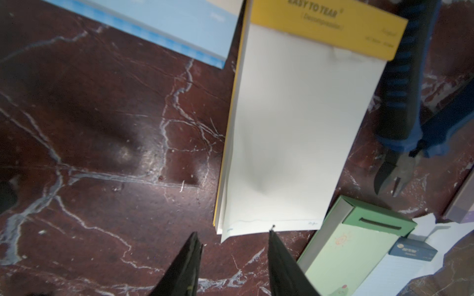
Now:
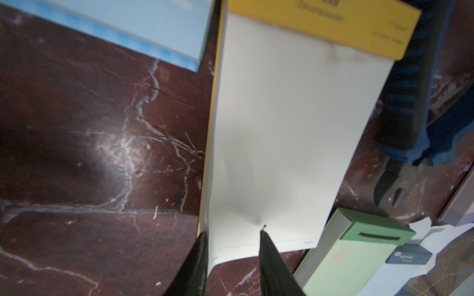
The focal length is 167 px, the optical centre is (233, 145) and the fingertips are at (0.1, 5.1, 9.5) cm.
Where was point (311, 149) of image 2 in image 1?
[315, 137]
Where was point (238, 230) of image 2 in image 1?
[251, 206]
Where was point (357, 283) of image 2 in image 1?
[360, 272]
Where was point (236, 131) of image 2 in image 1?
[252, 118]
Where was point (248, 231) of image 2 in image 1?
[260, 207]
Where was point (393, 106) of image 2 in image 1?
[389, 102]
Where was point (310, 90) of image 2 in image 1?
[314, 86]
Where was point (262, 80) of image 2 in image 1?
[273, 76]
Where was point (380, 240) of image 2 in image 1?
[381, 228]
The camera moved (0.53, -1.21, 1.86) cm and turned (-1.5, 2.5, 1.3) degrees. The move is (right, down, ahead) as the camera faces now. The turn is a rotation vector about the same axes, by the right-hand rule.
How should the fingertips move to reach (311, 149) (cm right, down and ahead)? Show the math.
Match in image 1: (315, 137)
Lens distortion: small
With the camera's turn undone = (315, 137) rotated by (1.5, -2.5, -1.3) degrees = (306, 131)
Shift in y = 131 - 149 = -18 px
Pixels from centre = 131 - 145 = -14 px
Depth = (focal length × move down - pixels from centre × move ahead) / shift = (167 × (-1.21) - (-14) × 1.86) / (-18) = (-202.07 - (-26.04)) / (-18) = -176.03 / (-18) = 9.8 cm
Right of the camera = (x - centre x) × depth / focal length = (311 - 233) × 9.8 / 167 = 4.6 cm
Down from the camera = (y - centre y) × depth / focal length = (149 - 145) × 9.8 / 167 = 0.2 cm
Offset = (right, down, depth) - fingertips = (4.6, 0.2, 9.8) - (0.1, 5.1, 9.5) = (4.5, -4.9, 0.3) cm
Between the fingers? no
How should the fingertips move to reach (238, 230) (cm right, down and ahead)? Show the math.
Match in image 1: (251, 206)
Lens distortion: small
With the camera's turn undone = (251, 206) rotated by (1.5, -2.5, -1.3) degrees = (245, 201)
Shift in y = 201 - 230 = -29 px
Pixels from centre = 201 - 145 = 56 px
Depth = (focal length × move down - pixels from centre × move ahead) / shift = (167 × (-1.21) - 56 × 1.86) / (-29) = (-202.07 - 104.16) / (-29) = -306.23 / (-29) = 10.6 cm
Right of the camera ≈ 0.3 cm
Down from the camera ≈ 5.1 cm
Offset = (right, down, depth) - fingertips = (0.3, 5.1, 10.6) - (0.1, 5.1, 9.5) = (0.2, 0.0, 1.1) cm
Between the fingers? maybe
